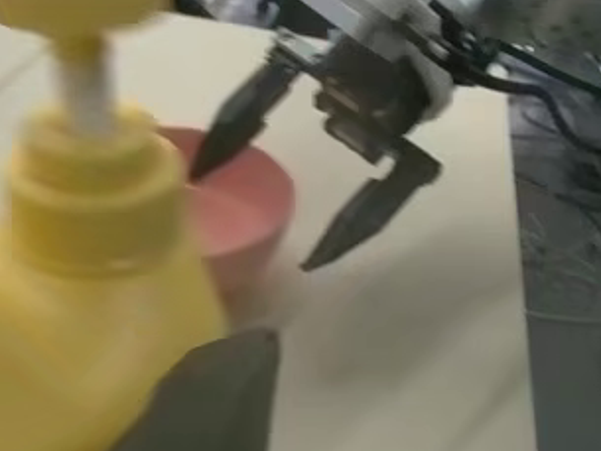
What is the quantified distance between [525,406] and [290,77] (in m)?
0.190

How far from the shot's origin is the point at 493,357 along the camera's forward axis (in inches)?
14.75

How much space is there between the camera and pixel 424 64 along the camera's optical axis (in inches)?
14.14

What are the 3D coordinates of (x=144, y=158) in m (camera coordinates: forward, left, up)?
(0.132, 0.025, 0.011)

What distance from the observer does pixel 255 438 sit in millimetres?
80

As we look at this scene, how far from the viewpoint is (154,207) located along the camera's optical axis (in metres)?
0.129

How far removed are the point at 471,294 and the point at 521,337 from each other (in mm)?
38

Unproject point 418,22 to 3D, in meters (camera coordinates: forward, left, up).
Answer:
(0.351, -0.053, 0.089)

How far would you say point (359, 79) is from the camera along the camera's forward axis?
1.180 ft

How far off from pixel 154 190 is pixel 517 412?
264mm

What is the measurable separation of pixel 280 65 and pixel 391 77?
0.053 metres

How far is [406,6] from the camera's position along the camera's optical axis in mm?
347

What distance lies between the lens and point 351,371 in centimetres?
36.4

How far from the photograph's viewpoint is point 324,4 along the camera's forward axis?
1.155ft

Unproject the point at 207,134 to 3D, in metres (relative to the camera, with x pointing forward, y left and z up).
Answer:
(0.398, 0.044, 0.044)

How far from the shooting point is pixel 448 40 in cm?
36.2
